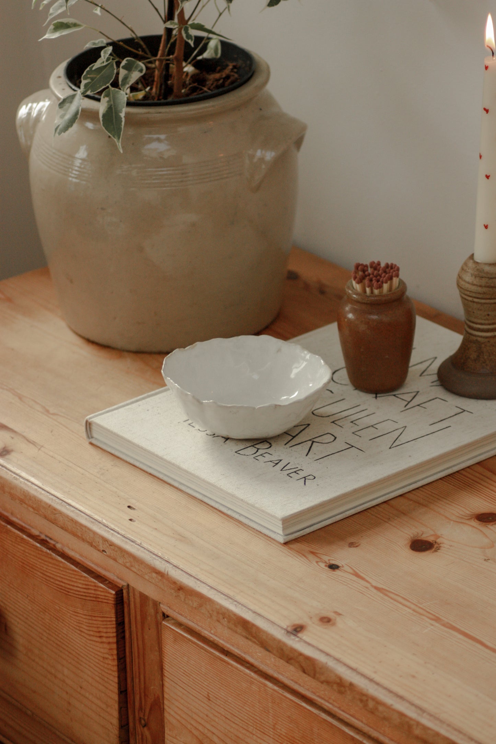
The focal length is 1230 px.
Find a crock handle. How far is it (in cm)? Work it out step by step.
Pixel: (270, 143)
Opposite edges: (246, 179), (289, 115)
Apparent size = √((289 − 246)² + (179 − 115)²) = 77 px
Real size ≈ 7.0 cm
Distance from the camera = focal length × real size / apparent size = 1230 × 7.0 / 77 = 111.8 cm
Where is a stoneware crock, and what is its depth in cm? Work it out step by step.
Pixel: (166, 213)
Opposite edges: (37, 222), (293, 206)
Apparent size = √((293 − 37)² + (222 − 206)²) = 256 px
Real size ≈ 23.3 cm
Distance from the camera = focal length × real size / apparent size = 1230 × 23.3 / 256 = 111.9 cm
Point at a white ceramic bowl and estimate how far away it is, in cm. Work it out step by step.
Pixel: (245, 384)
Opposite edges: (165, 380), (324, 386)
Apparent size = √((324 − 165)² + (386 − 380)²) = 159 px
Real size ≈ 13.7 cm
Distance from the camera = focal length × real size / apparent size = 1230 × 13.7 / 159 = 106.0 cm
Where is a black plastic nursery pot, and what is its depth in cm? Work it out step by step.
Pixel: (153, 47)
Opposite edges: (65, 65), (254, 67)
Apparent size = √((254 − 65)² + (67 − 65)²) = 189 px
Real size ≈ 18.2 cm
Distance from the camera = focal length × real size / apparent size = 1230 × 18.2 / 189 = 118.4 cm
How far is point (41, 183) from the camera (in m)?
1.133
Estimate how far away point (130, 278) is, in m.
1.125
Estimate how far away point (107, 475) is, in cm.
101.4
